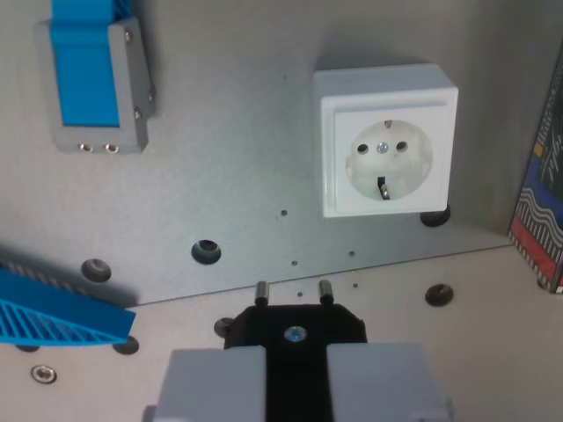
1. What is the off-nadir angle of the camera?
28°
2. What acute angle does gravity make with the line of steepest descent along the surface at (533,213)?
1°
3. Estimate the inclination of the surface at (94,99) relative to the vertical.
87°
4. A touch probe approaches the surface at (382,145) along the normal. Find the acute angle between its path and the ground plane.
78°
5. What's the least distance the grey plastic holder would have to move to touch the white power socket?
8.3 centimetres
